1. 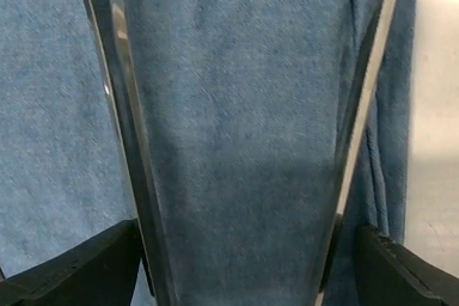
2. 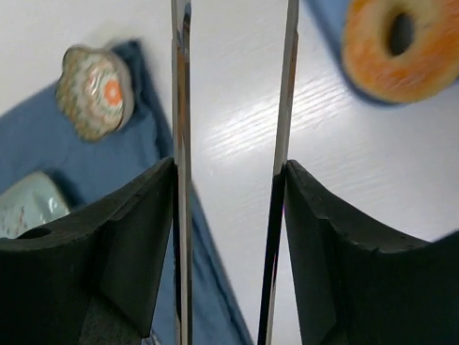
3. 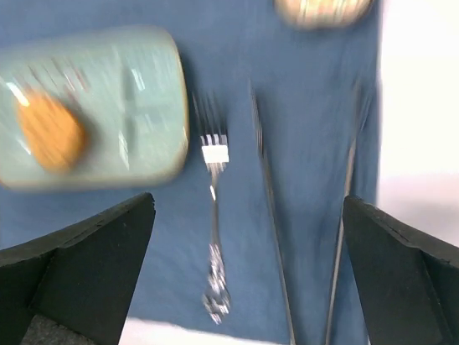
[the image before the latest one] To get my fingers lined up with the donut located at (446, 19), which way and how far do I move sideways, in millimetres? Roughly 127 mm right.
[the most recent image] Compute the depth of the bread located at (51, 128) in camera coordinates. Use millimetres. About 302 mm.
